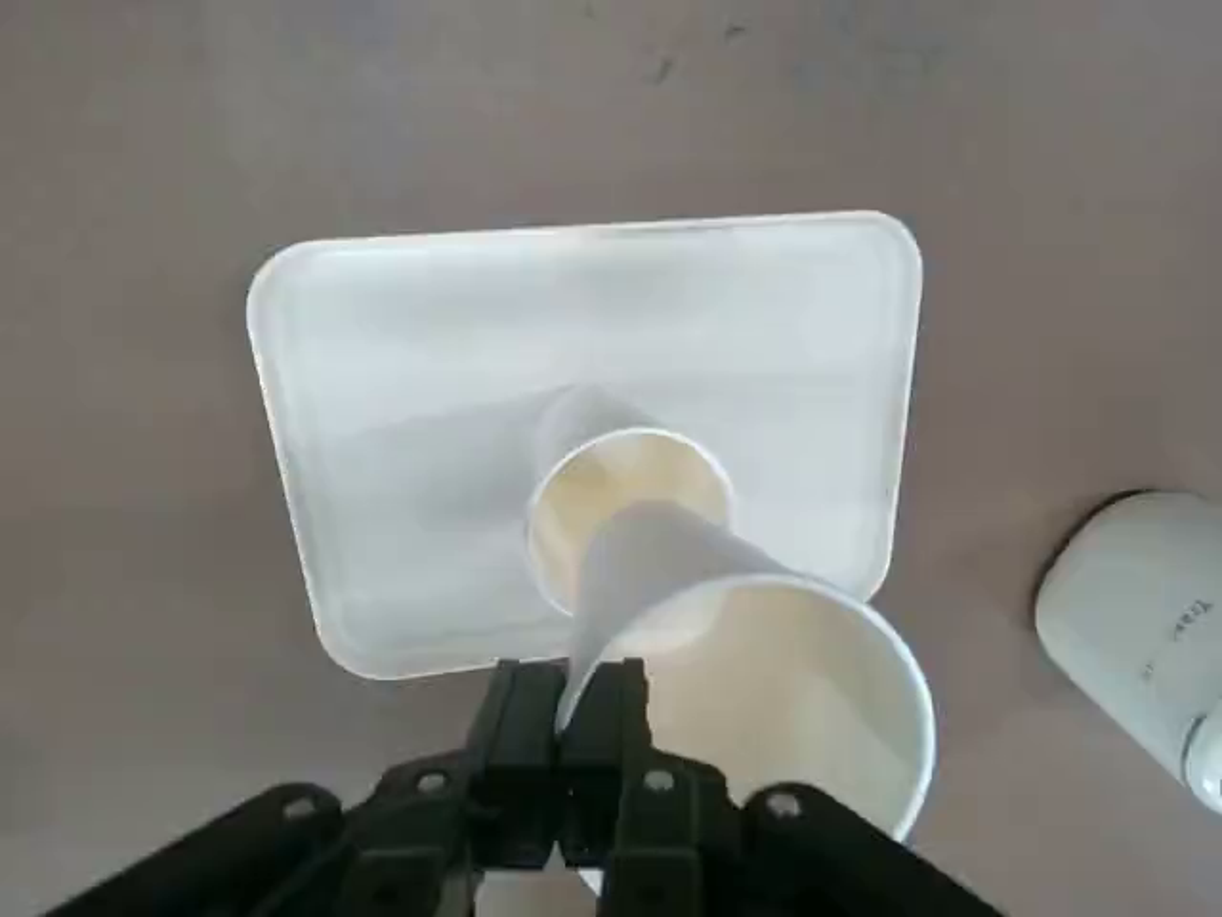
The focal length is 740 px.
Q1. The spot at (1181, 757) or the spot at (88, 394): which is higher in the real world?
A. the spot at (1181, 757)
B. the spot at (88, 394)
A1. A

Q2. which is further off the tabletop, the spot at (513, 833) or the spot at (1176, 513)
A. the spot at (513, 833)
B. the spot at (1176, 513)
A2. A

